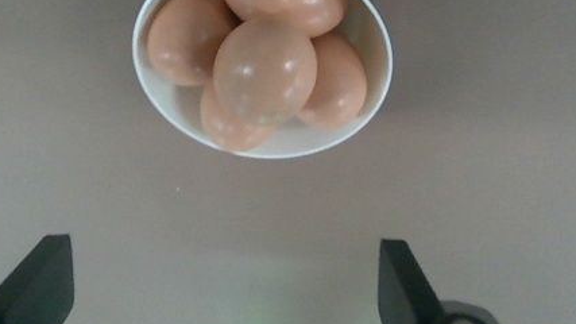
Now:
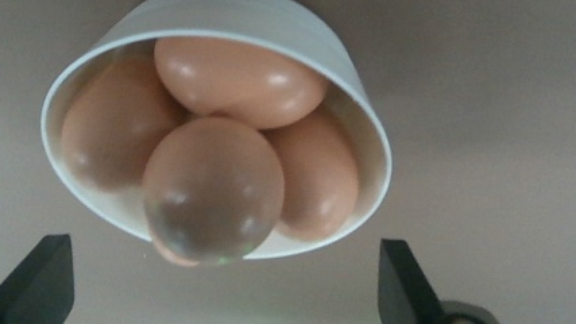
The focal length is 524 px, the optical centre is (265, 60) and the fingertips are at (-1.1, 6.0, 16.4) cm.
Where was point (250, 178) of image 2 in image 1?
[294, 57]
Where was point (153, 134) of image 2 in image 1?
[217, 38]
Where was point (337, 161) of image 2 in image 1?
[352, 67]
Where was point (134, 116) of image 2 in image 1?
[204, 26]
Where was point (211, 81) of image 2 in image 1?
out of view
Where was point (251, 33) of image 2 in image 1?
out of view
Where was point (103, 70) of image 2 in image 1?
out of view
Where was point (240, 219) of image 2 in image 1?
[285, 87]
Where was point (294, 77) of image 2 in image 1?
out of view
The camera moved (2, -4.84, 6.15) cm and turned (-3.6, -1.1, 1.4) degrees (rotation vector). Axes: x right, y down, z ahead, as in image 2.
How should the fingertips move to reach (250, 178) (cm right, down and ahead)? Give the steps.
In image 1: (294, 57)
Lens distortion: small
With the camera's turn undone = (294, 57) rotated by (3.6, 1.1, -1.4) degrees = (304, 23)
Disparity in y = 23 − 178 = -155 px
Pixels from centre = 23 − 60 = -37 px
Depth = (focal length × move down − pixels from centre × move ahead) ÷ disparity = (524 × (-4.84) − (-37) × 6.15) ÷ (-155) = (-2536.16 − (-227.55)) ÷ (-155) = -2308.61 ÷ (-155) = 14.9 cm
Right of the camera = (x − centre x) × depth ÷ focal length = (250 − 265) × 14.9 ÷ 524 = -0.4 cm
Down from the camera = (y − centre y) × depth ÷ focal length = (178 − 60) × 14.9 ÷ 524 = 3.4 cm
Offset = (right, down, depth) − fingertips = (-0.4, 3.4, 14.9) − (-1.1, 6.0, 16.4) = (0.7, -2.6, -1.5) cm
Between the fingers? no
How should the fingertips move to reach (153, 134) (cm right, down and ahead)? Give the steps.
In image 1: (217, 38)
Lens distortion: small
With the camera's turn undone = (217, 38) rotated by (3.6, 1.1, -1.4) degrees = (226, 6)
Disparity in y = 6 − 134 = -128 px
Pixels from centre = 6 − 60 = -54 px
Depth = (focal length × move down − pixels from centre × move ahead) ÷ disparity = (524 × (-4.84) − (-54) × 6.15) ÷ (-128) = (-2536.16 − (-332.1)) ÷ (-128) = -2204.06 ÷ (-128) = 17.2 cm
Right of the camera = (x − centre x) × depth ÷ focal length = (153 − 265) × 17.2 ÷ 524 = -3.7 cm
Down from the camera = (y − centre y) × depth ÷ focal length = (134 − 60) × 17.2 ÷ 524 = 2.4 cm
Offset = (right, down, depth) − fingertips = (-3.7, 2.4, 17.2) − (-1.1, 6.0, 16.4) = (-2.6, -3.6, 0.8) cm
Between the fingers? no
